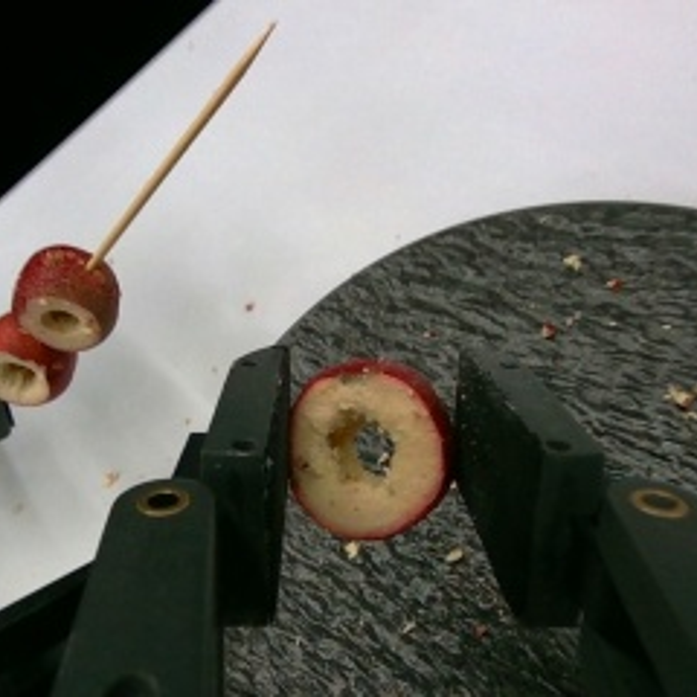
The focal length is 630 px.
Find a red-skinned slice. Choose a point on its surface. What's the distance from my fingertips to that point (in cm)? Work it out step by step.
Where the fingertips would meet: pixel (370, 396), depth ~ 11.2 cm
Red-skinned slice: pixel (367, 408), depth ~ 9.2 cm
Forward = object depth - fingertip depth = 9.2 - 11.2 = -2.0 cm
Right of the fingertips ~ -0.2 cm
Down from the fingertips ~ 0.0 cm
Distance = sqrt(forward**2 + right**2 + down**2) = sqrt((-2.0)**2 + (-0.2)**2 + 0.0**2) = 2.0 cm
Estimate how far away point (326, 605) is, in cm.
18.0
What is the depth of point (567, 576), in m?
0.074
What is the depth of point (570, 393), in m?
0.182
